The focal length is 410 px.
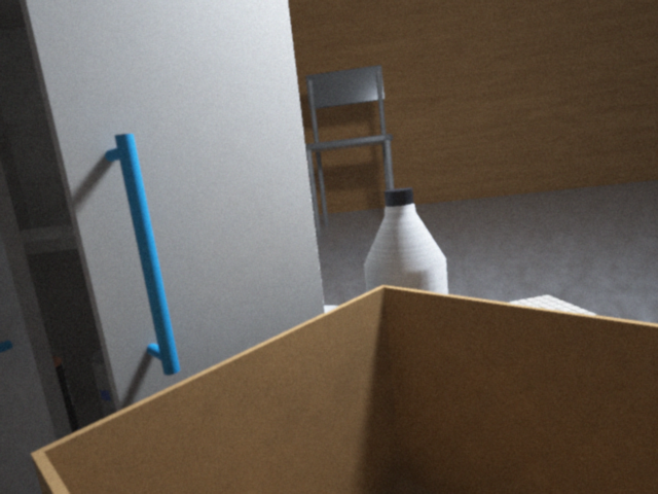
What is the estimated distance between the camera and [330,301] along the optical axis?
1.073 meters

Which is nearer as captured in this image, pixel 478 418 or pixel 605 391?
pixel 605 391

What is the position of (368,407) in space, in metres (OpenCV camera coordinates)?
(0.039, 0.156, 0.402)

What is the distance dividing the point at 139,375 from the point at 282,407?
10.9cm

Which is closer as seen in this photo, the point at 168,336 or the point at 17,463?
the point at 168,336

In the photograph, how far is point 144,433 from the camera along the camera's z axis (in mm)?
243

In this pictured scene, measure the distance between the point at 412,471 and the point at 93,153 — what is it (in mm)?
423

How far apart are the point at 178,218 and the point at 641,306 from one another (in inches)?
35.73

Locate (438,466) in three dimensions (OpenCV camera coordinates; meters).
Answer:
(0.110, 0.220, 0.412)

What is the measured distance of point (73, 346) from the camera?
2.159ft

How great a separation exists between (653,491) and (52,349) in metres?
0.741

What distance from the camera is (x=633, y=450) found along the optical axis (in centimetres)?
28.7

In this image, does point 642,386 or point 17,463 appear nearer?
point 642,386

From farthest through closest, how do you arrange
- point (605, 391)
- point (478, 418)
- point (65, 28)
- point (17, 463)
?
point (17, 463) > point (478, 418) > point (605, 391) > point (65, 28)

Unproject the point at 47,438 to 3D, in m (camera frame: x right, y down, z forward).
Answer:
(-0.250, 0.171, 0.366)

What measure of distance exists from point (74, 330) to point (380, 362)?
1.696ft

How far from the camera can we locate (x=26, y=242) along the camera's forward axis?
0.426 meters

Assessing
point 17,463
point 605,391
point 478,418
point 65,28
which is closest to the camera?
point 65,28

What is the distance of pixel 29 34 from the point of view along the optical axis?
254 millimetres

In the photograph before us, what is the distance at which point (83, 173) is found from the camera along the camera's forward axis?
0.888ft

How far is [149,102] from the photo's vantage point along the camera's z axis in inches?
11.75

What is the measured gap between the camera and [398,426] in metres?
0.438

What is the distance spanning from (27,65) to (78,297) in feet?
1.126
